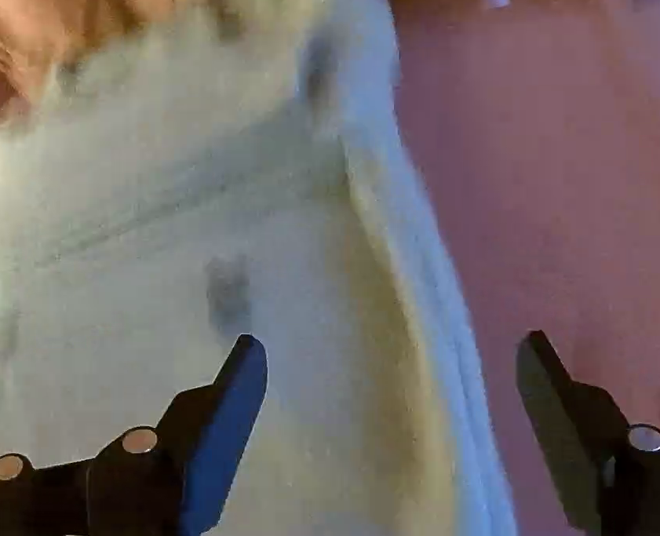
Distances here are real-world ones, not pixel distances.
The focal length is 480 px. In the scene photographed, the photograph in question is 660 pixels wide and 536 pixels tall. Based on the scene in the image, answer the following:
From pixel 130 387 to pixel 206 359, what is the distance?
0.049 meters

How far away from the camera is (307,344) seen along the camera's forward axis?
20.3 centimetres

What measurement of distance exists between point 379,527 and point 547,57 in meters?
0.247

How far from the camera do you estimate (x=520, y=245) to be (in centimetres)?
18.9

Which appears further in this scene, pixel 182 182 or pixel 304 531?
pixel 182 182

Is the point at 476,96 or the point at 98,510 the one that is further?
the point at 476,96

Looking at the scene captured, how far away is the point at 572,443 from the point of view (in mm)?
75

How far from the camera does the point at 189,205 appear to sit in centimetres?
26.4

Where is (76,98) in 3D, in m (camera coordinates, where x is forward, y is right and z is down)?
(0.371, -0.233, -0.142)

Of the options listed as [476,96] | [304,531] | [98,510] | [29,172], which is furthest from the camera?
[29,172]

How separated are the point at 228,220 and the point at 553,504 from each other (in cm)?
19.9

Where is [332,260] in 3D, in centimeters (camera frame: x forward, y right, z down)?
(21.5, 0.1, -0.3)

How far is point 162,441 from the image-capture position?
8.0 centimetres

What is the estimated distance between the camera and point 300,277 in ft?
0.715

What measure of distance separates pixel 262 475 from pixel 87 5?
41.8cm

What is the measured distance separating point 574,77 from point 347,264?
15.5cm

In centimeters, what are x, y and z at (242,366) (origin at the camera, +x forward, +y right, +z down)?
(10.5, -2.0, 2.2)

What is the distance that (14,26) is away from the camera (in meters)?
0.349

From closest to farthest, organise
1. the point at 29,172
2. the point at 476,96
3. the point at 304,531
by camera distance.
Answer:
the point at 304,531 → the point at 476,96 → the point at 29,172

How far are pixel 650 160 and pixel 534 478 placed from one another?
14.6 centimetres

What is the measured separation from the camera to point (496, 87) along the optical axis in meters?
0.234

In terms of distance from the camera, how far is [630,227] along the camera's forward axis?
17.0cm

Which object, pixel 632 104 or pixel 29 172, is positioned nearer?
pixel 632 104
